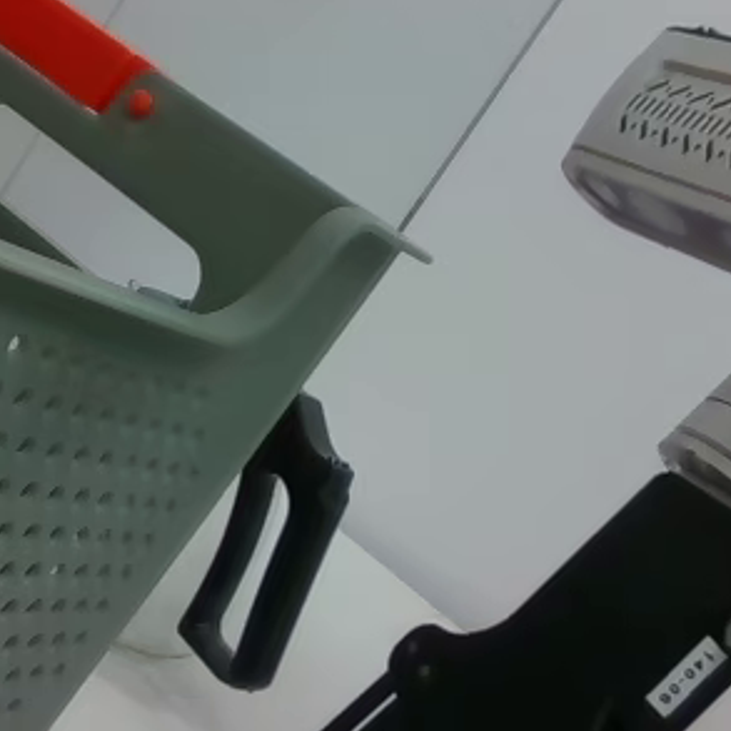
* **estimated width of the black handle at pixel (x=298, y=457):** 3.8 cm.
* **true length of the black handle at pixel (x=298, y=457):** 10.1 cm.
